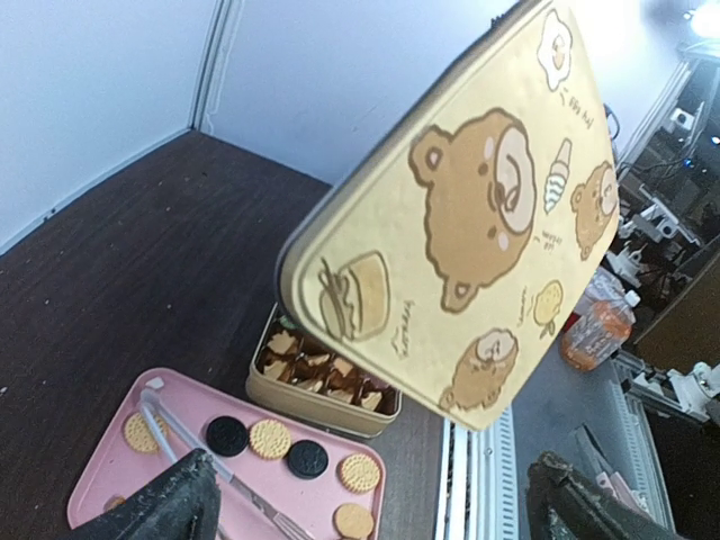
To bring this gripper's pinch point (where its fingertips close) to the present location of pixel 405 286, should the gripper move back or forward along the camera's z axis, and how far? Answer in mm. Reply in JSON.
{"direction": "forward", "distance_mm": 30}

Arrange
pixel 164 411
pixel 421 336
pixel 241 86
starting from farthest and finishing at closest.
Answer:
1. pixel 241 86
2. pixel 164 411
3. pixel 421 336

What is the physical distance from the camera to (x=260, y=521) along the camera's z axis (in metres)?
0.321

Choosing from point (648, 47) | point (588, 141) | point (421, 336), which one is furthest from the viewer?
point (648, 47)

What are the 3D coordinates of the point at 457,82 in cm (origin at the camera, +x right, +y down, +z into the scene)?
(2.8, -6.3, 10.6)

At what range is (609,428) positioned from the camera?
626 mm

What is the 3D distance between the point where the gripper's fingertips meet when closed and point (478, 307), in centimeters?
8.5

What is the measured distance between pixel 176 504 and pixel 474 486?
0.474 meters

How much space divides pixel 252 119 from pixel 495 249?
2.964ft

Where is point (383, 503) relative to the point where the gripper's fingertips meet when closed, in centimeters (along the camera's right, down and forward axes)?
(1.4, 20.4, 29.5)

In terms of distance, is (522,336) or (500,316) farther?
(522,336)

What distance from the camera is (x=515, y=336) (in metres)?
0.182

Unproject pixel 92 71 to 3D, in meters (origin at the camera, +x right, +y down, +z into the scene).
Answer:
(-0.456, -0.346, 0.443)

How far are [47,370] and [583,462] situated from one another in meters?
0.803

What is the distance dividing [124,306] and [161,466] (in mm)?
225

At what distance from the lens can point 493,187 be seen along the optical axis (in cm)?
13.1

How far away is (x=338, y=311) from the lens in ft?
0.362

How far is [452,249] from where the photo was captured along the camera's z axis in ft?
0.425

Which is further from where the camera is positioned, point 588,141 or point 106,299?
point 106,299

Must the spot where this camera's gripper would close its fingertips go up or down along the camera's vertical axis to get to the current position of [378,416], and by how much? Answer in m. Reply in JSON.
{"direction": "down", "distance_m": 0.101}

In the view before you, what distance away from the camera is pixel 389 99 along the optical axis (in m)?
0.800

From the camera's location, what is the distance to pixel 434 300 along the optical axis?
0.134 metres

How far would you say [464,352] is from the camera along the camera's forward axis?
0.522ft

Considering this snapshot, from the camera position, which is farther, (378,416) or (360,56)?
(360,56)

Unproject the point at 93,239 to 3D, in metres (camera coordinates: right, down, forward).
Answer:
(-0.431, -0.067, 0.483)

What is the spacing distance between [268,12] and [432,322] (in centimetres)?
89.2

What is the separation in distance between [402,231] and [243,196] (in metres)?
0.669
